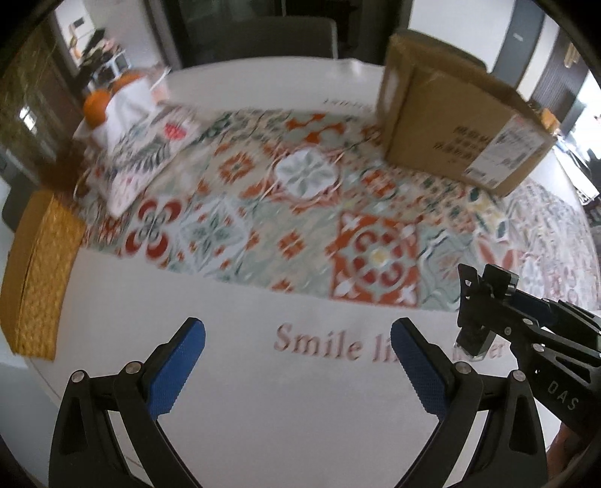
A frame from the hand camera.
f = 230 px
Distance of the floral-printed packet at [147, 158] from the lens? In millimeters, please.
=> 251 millimeters
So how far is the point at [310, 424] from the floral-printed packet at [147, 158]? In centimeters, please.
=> 37.7 centimeters
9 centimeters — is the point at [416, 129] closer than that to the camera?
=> No
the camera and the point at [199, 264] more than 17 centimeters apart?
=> Yes
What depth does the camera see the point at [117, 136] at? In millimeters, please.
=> 220 millimeters
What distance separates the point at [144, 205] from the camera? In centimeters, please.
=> 27.2 centimeters
